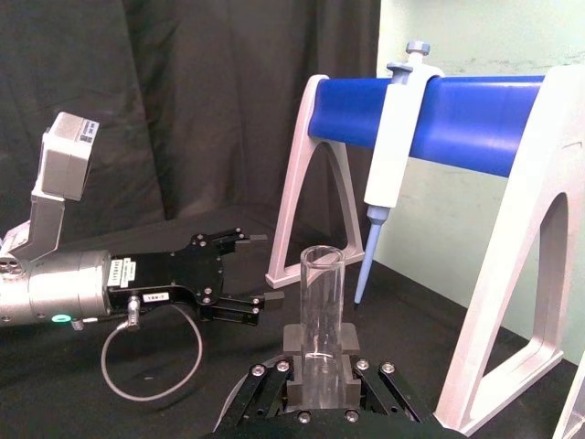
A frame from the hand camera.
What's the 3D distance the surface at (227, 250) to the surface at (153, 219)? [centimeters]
41.6 centimeters
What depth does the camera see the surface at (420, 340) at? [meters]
0.405 meters
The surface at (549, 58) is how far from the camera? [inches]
21.7 inches
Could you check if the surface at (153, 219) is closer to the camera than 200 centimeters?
yes
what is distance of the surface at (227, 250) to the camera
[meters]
0.375 meters
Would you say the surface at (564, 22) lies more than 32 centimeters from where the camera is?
yes
